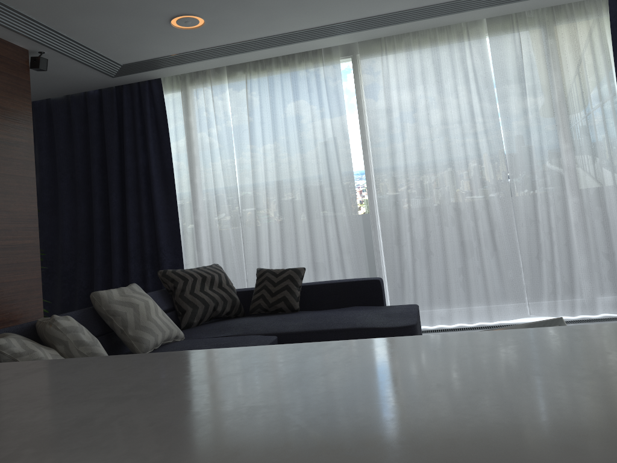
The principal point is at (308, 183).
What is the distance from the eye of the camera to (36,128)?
17.8ft

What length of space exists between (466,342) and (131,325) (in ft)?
9.20

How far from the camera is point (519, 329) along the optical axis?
512 mm

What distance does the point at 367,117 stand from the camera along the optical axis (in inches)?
187

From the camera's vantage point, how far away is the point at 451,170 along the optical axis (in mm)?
4519

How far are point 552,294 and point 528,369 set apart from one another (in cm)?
440

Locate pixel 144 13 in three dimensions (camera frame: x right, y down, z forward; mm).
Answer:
(-1157, -1200, 3751)

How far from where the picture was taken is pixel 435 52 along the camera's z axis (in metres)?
4.63

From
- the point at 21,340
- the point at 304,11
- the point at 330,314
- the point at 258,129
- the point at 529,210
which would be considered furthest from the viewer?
the point at 258,129

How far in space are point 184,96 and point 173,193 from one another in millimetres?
944

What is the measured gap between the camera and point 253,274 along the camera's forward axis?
495cm

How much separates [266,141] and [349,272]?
1.44 m

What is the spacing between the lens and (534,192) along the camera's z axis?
435cm

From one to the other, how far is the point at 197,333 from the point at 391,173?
2115 millimetres

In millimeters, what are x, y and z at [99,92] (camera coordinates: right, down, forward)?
(-2109, -923, 5376)

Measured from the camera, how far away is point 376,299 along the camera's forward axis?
4026mm

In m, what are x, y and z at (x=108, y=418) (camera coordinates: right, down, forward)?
(-0.14, 0.16, 0.37)

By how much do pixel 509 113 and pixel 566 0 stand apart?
39.5 inches

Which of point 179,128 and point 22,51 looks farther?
point 179,128

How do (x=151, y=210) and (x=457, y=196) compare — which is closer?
(x=457, y=196)

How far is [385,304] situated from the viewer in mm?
4074

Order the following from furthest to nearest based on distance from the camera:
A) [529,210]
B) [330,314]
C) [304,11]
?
[529,210] → [304,11] → [330,314]

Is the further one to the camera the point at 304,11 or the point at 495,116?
the point at 495,116
